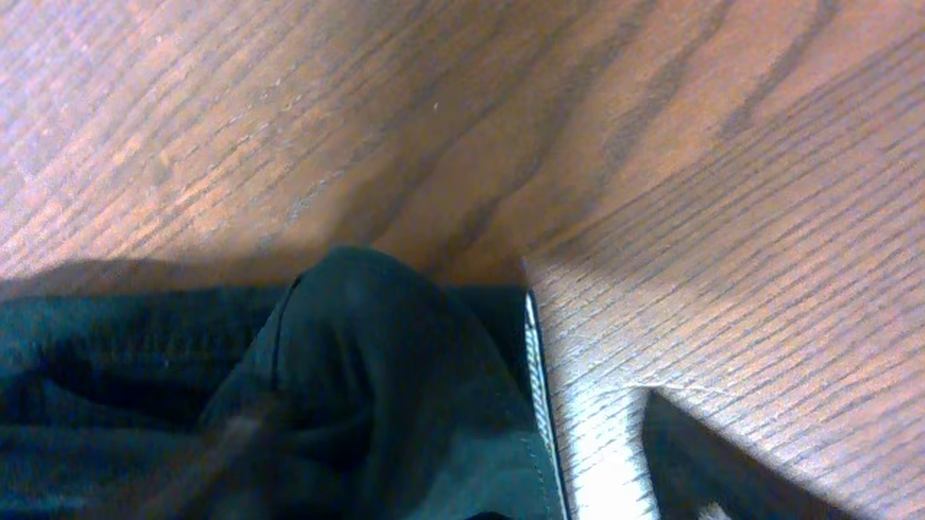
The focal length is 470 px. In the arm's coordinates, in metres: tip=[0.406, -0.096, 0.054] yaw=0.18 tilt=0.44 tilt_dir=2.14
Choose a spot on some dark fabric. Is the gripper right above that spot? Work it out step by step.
Dark fabric: pixel (386, 353)
Going straight down, the gripper lands at: (488, 364)
Offset right in the image: about -0.032 m
Offset up in the image: about 0.003 m
Image right, in the arm's axes = (cos(yaw), sin(yaw)) = (cos(0.18), sin(0.18)) = (0.984, 0.179)
Image up, in the arm's axes = (-sin(yaw), cos(yaw)) = (-0.179, 0.984)
Move = offset right * image right + offset up * image up = -0.032 * (0.984, 0.179) + 0.003 * (-0.179, 0.984) = (-0.032, -0.003) m
Target = tip + move = (0.406, -0.096) + (-0.032, -0.003) = (0.374, -0.099) m
Distance to move = sqrt((-0.032)^2 + (-0.003)^2) = 0.032 m
Lined up (within 0.02 m)? 0.032 >= 0.02, so no
